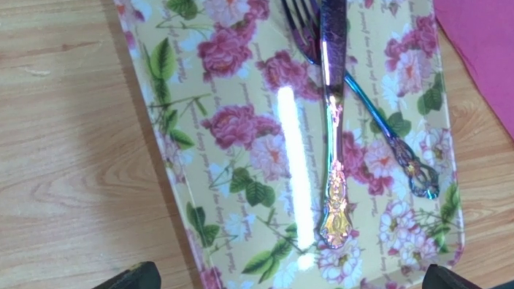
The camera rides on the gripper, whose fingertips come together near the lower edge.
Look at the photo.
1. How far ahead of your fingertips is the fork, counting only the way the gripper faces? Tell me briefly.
22.7 cm from the fingertips.
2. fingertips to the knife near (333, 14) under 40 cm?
Yep.
